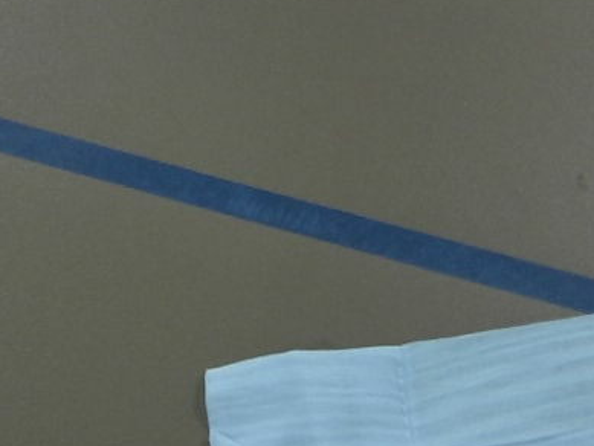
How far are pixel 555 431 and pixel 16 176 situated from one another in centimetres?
15.0

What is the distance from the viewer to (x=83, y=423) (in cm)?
16.2

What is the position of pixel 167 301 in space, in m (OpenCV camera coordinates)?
(-0.033, 0.020, 0.176)

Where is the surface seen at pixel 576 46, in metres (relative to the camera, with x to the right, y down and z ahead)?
(0.082, -0.052, 0.221)

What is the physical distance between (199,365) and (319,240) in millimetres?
45

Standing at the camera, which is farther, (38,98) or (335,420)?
(38,98)

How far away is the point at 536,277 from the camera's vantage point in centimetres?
18.9

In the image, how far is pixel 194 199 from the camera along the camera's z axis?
0.188 metres

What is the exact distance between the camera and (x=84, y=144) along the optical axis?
191 mm

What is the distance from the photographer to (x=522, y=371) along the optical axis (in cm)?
17.6

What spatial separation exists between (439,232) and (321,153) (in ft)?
0.125

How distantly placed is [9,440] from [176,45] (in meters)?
0.118

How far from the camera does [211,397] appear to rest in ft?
0.545

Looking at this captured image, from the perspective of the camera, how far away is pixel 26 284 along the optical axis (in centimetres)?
17.4

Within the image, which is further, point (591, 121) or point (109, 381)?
point (591, 121)

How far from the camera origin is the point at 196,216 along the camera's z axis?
0.611 ft

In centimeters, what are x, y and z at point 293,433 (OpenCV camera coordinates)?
(-0.1, 4.9, 16.4)

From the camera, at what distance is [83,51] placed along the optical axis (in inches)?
8.02

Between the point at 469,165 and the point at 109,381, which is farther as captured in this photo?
the point at 469,165

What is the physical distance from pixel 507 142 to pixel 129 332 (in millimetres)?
116

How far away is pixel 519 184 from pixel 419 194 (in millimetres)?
28
